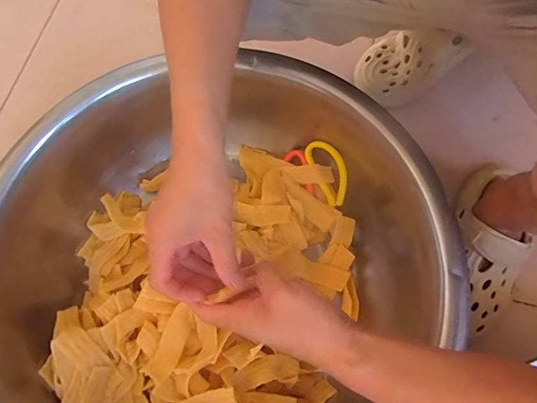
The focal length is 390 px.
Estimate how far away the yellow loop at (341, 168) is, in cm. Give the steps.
Edge pixels: (310, 142), (342, 205)
Physical size ≈ 10.4 cm
Size in the image = √((342 − 310)² + (205 − 142)²) = 71 px
Distance = focal length × physical size ÷ size in the image = 390 × 10.4 ÷ 71 = 57.1 cm
